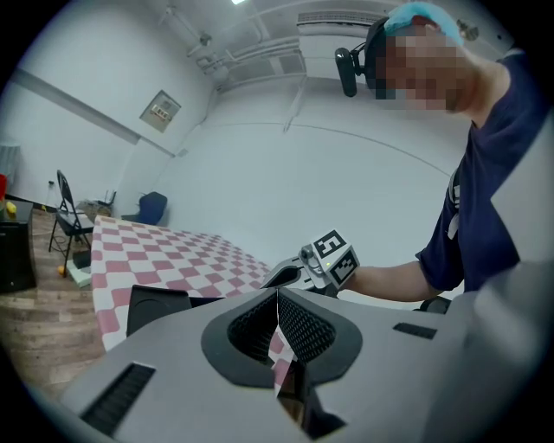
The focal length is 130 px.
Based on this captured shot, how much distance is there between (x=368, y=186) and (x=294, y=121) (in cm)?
101.1

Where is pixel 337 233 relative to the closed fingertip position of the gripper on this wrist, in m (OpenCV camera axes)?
(0.109, -0.031, 0.129)

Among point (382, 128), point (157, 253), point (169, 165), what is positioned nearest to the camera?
point (157, 253)

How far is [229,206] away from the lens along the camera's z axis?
1269 mm

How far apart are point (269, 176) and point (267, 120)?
0.802 metres

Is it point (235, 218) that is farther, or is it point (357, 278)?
point (235, 218)

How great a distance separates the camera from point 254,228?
3.743ft

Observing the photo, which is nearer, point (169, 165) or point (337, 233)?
point (337, 233)

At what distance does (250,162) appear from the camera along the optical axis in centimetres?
127.9

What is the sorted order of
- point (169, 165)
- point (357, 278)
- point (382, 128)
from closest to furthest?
point (357, 278), point (382, 128), point (169, 165)

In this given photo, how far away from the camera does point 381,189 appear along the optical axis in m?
0.854

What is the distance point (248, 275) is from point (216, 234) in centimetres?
74.2

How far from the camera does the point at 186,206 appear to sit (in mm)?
1518

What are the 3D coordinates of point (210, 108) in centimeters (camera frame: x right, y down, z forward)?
(-124.1, -213.4, 184.7)

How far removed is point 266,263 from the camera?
41.60 inches

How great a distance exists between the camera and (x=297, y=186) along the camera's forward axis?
107.5 centimetres

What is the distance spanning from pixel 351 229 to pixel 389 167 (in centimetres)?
64.6

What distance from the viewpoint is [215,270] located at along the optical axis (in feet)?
1.942

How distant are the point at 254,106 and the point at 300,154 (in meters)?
1.174

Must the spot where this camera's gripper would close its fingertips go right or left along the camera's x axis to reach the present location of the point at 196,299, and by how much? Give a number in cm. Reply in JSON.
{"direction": "left", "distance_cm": 22.6}

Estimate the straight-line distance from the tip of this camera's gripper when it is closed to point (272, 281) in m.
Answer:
0.161

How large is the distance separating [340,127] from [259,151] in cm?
85.8

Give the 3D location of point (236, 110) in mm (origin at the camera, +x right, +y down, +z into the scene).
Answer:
(-606, -1694, 1585)

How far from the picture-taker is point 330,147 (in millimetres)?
1037

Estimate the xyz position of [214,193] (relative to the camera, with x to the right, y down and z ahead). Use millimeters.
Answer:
(-704, -319, 1376)

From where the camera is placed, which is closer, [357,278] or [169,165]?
[357,278]

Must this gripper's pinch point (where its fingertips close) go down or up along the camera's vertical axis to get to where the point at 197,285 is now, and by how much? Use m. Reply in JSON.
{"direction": "down", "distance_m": 0.190}
